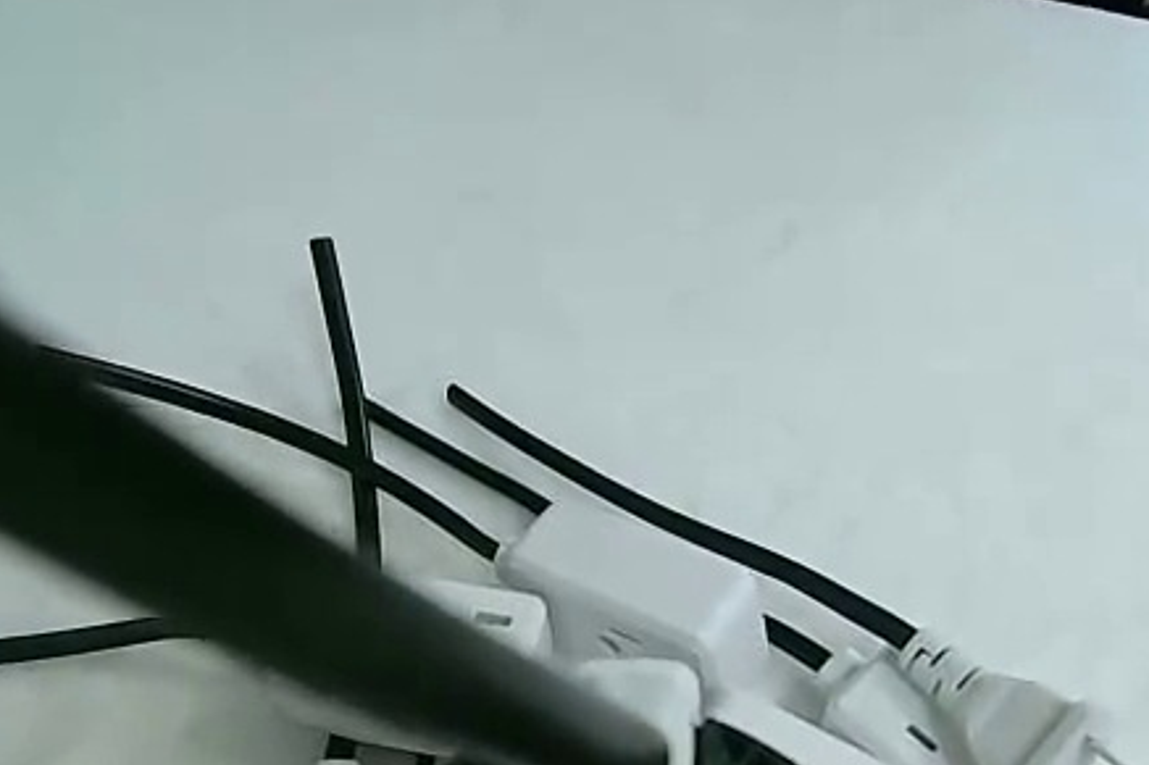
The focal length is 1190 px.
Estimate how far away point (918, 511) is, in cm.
27.6
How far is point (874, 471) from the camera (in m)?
0.282
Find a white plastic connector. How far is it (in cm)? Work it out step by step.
Location: (629, 590)
Opposite edges: (497, 561), (762, 627)
Apparent size = sqrt((762 - 497)^2 + (627 - 561)^2) = 273 px
Actual size: about 5.4 cm
Depth = focal length * actual size / apparent size = 1190 * 5.4 / 273 = 23.5 cm
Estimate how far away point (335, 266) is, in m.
0.314
